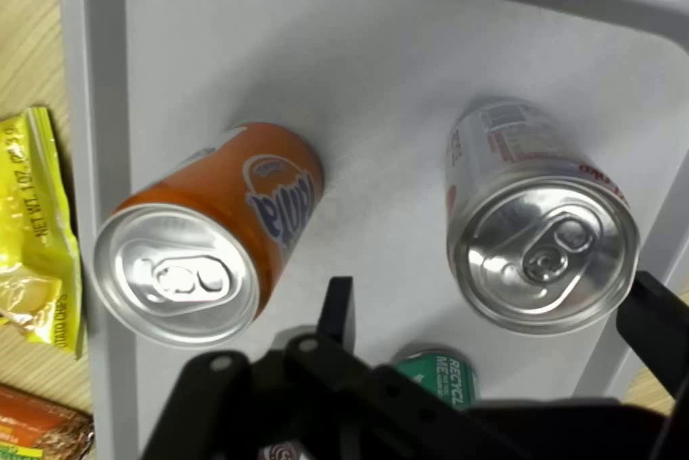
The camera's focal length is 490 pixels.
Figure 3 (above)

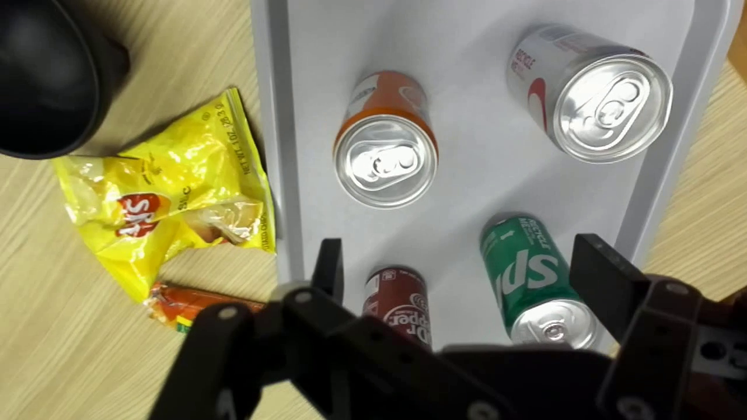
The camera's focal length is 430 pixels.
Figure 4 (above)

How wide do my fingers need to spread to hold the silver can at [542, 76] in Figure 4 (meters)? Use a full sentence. Side to side, the width of the silver can at [542, 76] in Figure 4 is about 0.058 metres.
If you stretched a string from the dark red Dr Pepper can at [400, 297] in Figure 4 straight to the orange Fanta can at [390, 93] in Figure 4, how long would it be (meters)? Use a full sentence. Between the dark red Dr Pepper can at [400, 297] in Figure 4 and the orange Fanta can at [390, 93] in Figure 4, the distance is 0.169 metres.
